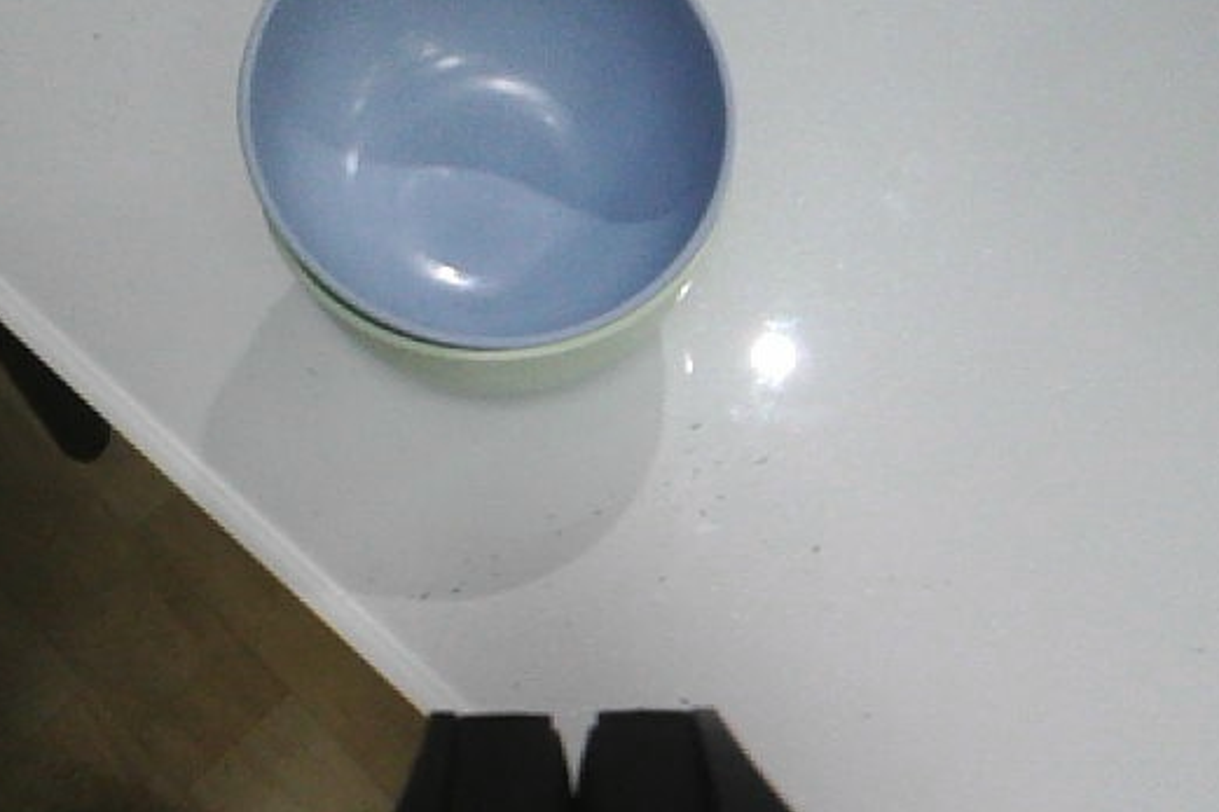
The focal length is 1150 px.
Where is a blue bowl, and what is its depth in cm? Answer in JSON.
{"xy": [485, 136], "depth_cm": 37.4}
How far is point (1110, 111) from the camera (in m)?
0.42
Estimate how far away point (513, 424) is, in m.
0.36
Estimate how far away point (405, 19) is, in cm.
35.1
